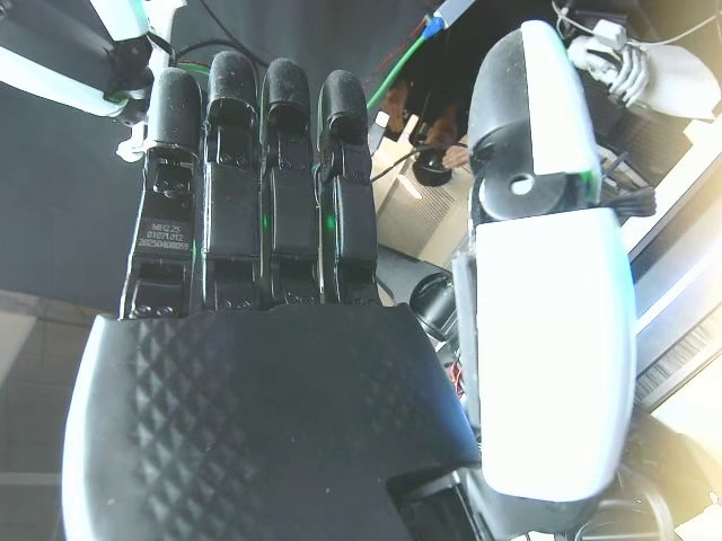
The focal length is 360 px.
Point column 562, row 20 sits 33 in from the camera.
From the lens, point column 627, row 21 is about 27 in away.
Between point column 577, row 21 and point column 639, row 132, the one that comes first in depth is point column 577, row 21.
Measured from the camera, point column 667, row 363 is 13 in away.
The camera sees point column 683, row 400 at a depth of 13 in.
